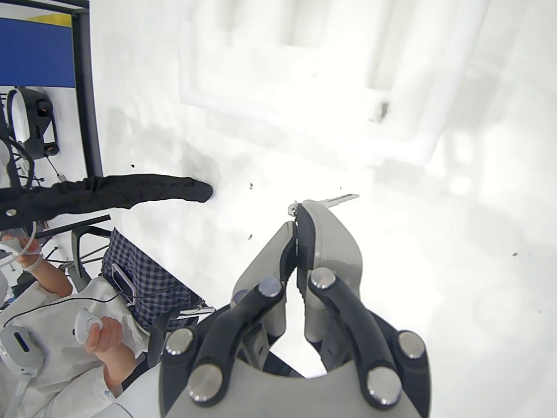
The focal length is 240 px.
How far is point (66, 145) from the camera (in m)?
2.31
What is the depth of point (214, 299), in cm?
47.5
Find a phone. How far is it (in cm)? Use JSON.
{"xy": [119, 278], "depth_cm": 77.6}
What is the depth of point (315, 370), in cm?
38.7
